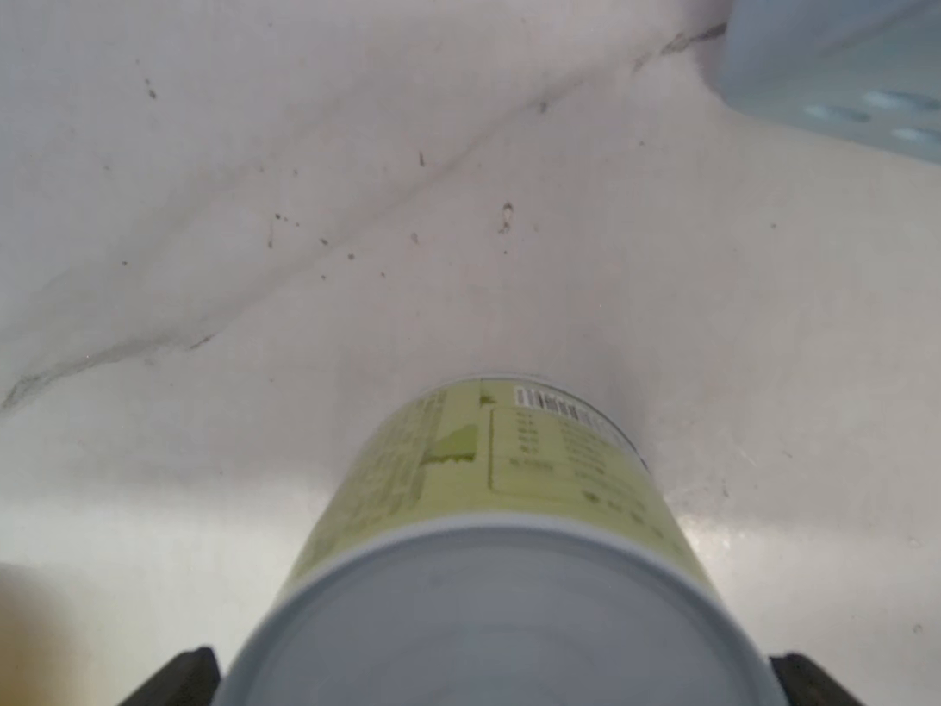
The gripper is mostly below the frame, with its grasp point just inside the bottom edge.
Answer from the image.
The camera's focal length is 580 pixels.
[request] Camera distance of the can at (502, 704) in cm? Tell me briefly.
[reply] Somewhere near 7.1 centimeters.
